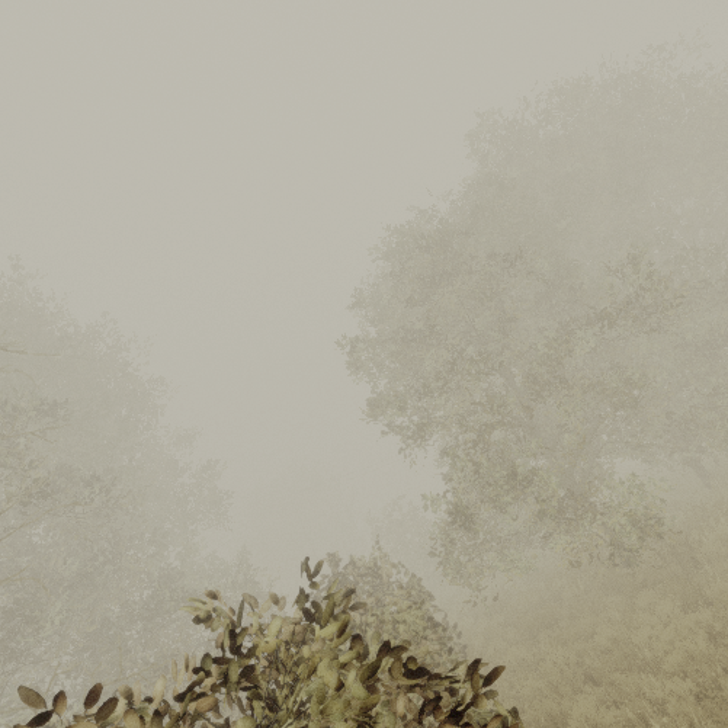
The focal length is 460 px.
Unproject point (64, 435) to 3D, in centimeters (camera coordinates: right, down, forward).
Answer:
(-1108, 265, 1736)

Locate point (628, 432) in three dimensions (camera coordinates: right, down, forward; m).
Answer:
(8.24, 2.13, 14.35)

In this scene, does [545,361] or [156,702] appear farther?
[545,361]

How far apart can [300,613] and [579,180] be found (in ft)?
52.5

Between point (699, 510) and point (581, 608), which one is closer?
point (581, 608)

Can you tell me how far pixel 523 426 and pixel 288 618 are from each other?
1031cm

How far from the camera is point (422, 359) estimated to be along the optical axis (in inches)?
528

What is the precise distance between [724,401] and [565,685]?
9.17 m

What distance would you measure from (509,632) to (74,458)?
16592 millimetres

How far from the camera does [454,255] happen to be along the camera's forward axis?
11.9m

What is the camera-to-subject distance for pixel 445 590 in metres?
22.2

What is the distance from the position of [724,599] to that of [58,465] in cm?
1517

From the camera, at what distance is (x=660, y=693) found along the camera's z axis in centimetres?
577

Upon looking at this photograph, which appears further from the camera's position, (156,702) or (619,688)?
(619,688)

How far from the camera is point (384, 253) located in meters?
14.9

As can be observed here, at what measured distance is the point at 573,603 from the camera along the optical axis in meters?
10.2

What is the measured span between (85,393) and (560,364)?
1690cm

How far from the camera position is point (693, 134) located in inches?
668

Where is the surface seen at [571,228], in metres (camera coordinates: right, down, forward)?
(6.26, -4.05, 13.94)

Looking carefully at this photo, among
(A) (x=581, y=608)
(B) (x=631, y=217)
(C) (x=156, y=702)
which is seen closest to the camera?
(C) (x=156, y=702)

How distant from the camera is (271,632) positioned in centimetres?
314

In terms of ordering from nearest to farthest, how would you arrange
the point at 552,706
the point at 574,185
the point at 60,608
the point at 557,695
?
1. the point at 552,706
2. the point at 557,695
3. the point at 60,608
4. the point at 574,185

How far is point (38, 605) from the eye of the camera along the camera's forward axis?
12.5 m
